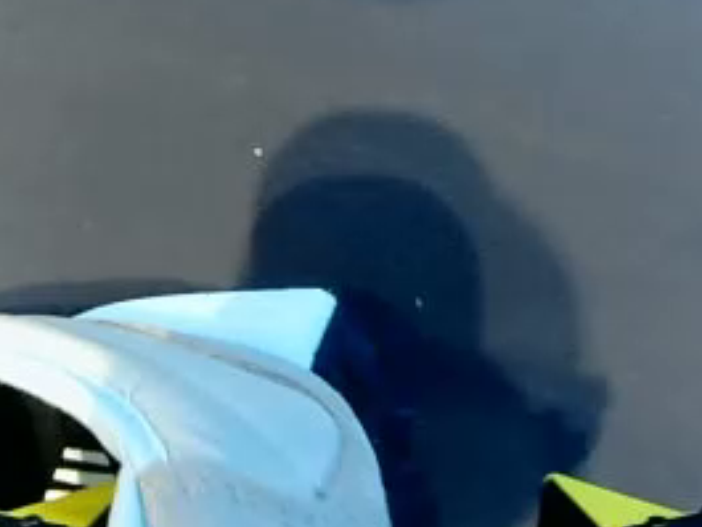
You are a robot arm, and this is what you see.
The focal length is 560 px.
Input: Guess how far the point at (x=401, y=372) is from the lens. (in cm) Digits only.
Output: 15.6
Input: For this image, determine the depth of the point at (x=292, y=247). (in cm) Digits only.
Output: 15.8
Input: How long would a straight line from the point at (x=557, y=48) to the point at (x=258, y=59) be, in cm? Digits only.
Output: 9.5
